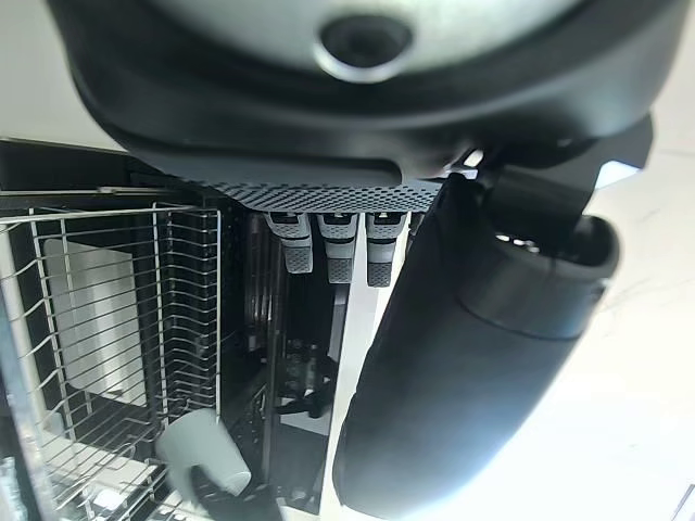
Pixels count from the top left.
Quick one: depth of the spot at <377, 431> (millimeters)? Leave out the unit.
80
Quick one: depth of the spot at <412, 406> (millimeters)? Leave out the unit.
74
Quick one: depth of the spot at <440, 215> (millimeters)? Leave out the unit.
63
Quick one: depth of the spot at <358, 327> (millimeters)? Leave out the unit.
452
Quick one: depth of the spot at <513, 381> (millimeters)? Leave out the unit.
66
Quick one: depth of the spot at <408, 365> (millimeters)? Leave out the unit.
72
